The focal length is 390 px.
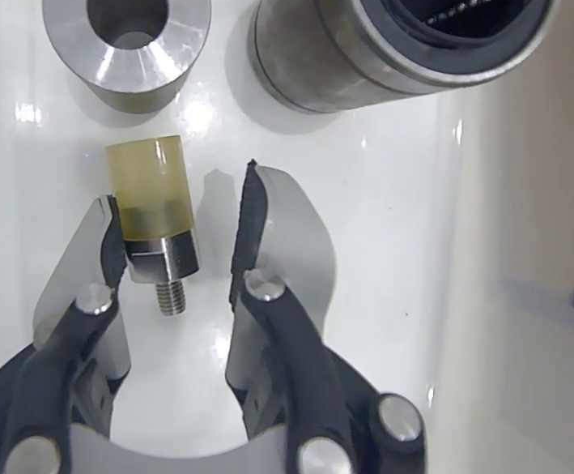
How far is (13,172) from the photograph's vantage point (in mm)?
114

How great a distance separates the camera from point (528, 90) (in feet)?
0.472

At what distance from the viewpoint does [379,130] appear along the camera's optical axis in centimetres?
15.4

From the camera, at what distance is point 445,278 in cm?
17.6

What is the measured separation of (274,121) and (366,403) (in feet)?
0.319

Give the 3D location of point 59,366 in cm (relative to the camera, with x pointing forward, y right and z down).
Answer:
(6.7, -4.3, 2.5)

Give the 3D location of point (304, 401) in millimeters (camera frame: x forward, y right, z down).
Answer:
(71, 2, 28)

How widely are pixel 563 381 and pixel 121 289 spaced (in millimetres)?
155

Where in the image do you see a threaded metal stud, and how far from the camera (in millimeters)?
(151, 210), 108 millimeters

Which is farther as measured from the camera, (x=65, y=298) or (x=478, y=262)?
(x=478, y=262)

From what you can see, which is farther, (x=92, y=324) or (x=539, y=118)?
(x=539, y=118)

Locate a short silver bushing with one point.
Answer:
[127,10]

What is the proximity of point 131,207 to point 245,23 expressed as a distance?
7.7 cm

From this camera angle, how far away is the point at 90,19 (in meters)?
0.073

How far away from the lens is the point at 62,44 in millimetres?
71

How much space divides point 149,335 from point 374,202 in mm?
101

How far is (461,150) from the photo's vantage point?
0.165m

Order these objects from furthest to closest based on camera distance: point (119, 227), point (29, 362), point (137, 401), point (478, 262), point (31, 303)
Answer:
point (478, 262) → point (137, 401) → point (31, 303) → point (119, 227) → point (29, 362)

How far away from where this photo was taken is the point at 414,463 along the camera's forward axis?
7.2 cm
